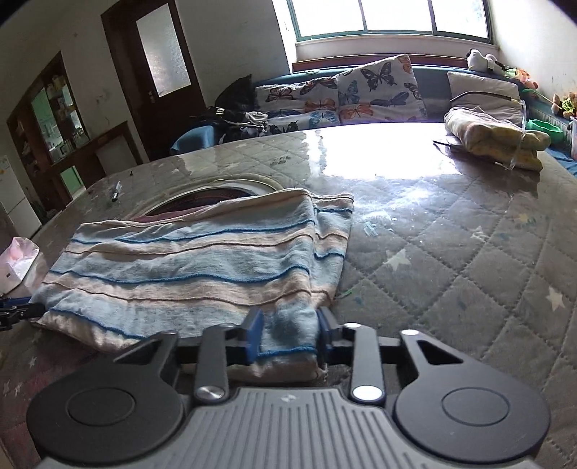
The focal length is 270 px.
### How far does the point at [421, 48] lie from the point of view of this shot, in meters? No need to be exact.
approx. 1.72 m

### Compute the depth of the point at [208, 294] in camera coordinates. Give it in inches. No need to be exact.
approx. 8 in

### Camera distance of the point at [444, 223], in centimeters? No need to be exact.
approx. 22 cm

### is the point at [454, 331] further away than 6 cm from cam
yes

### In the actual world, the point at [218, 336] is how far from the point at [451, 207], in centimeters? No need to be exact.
approx. 25 cm

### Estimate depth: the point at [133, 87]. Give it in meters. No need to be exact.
approx. 2.01 m

